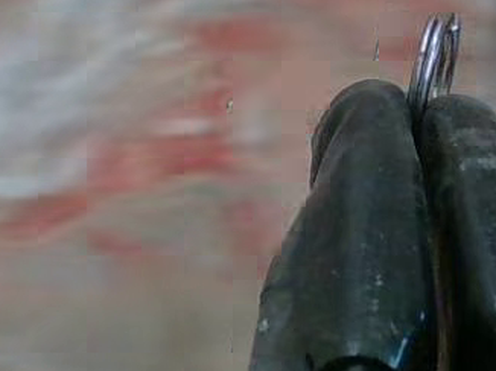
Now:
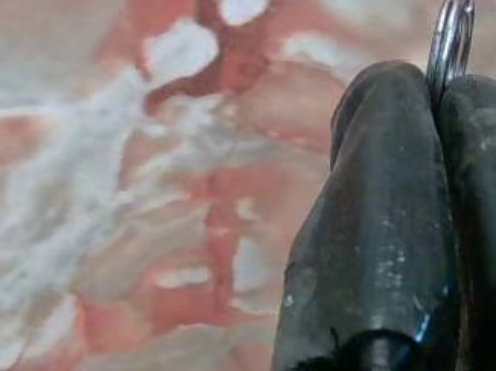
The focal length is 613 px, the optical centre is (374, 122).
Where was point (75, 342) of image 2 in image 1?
[89, 182]
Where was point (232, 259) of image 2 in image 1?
[232, 112]
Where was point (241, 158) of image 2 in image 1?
[241, 12]
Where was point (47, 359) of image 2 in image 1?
[65, 194]
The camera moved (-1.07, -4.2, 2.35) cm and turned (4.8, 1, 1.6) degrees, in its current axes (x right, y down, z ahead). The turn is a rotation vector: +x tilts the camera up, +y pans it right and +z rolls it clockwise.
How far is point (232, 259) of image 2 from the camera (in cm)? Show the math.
In image 1: (232, 112)
Lens distortion: small
Corrected for the turn = (232, 112) rotated by (-4.8, -1, -1.6) degrees = (221, 168)
Disparity in y = 168 - 259 = -91 px
Pixels from centre = 168 - 122 = 46 px
Depth = (focal length × move down - pixels from centre × move ahead) / disparity = (613 × (-4.2) - 46 × 2.35) / (-91) = (-2574.6 - 108.1) / (-91) = -2682.7 / (-91) = 29.5 cm
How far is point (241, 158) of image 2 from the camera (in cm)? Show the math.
In image 1: (241, 12)
Lens distortion: small
Corrected for the turn = (241, 12) rotated by (-4.8, -1, -1.6) degrees = (229, 68)
Disparity in y = 68 - 158 = -90 px
Pixels from centre = 68 - 122 = -54 px
Depth = (focal length × move down - pixels from centre × move ahead) / disparity = (613 × (-4.2) - (-54) × 2.35) / (-90) = (-2574.6 - (-126.9)) / (-90) = -2447.7 / (-90) = 27.2 cm
